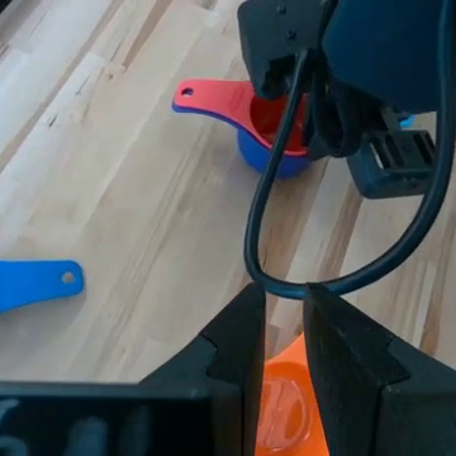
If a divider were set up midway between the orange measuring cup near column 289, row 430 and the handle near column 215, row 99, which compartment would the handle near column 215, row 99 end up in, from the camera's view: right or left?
left
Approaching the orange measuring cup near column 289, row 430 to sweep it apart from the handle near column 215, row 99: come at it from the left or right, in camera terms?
left
